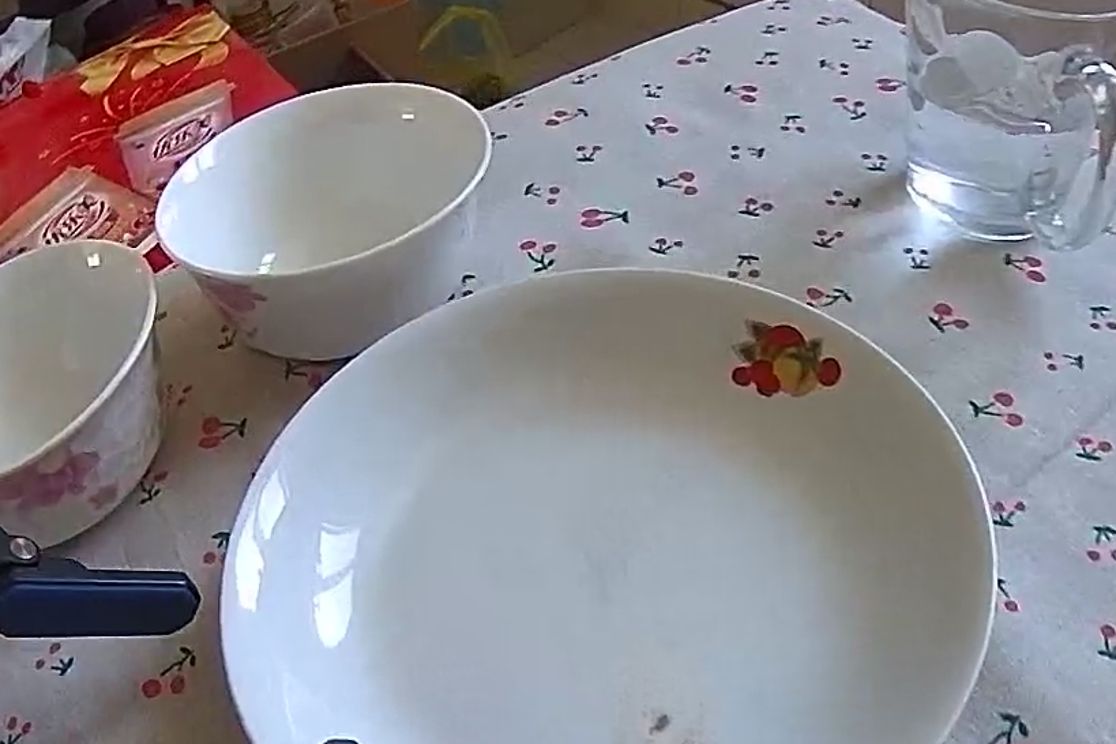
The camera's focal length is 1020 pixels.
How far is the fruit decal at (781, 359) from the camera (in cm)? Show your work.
True size ≈ 2.9 cm
Edge pixels: (736, 356), (839, 364)
Apparent size = sqrt((839 - 736)^2 + (364 - 356)^2) = 103 px
Depth = focal length * true size / apparent size = 1020 * 2.9 / 103 = 28.7 cm
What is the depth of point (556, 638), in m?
0.249
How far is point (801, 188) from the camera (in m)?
0.363
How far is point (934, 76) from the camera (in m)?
0.306
